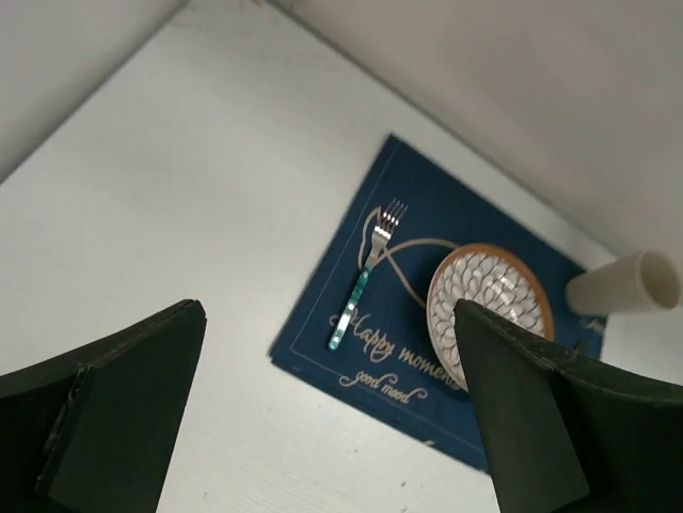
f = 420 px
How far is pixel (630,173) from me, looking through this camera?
Roughly 61.2cm.
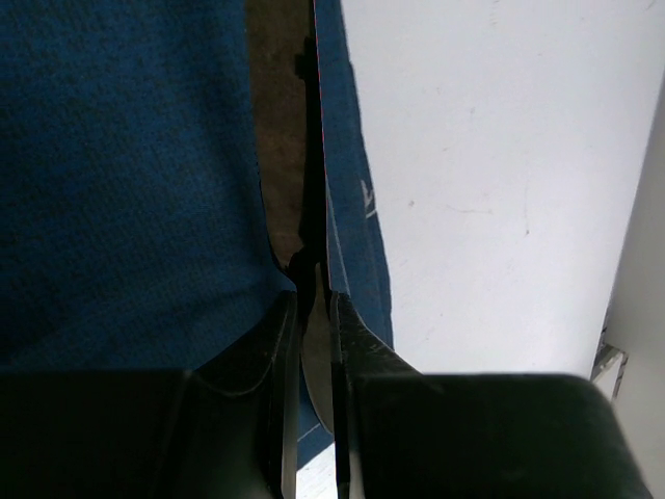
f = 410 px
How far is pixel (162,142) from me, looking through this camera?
Roughly 11.7cm.
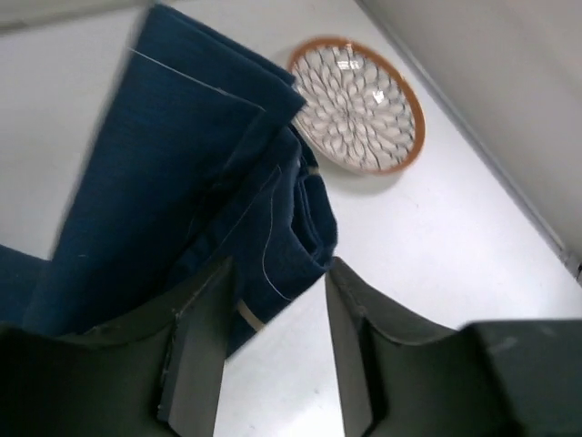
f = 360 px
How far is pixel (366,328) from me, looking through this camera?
Roughly 7.4cm.
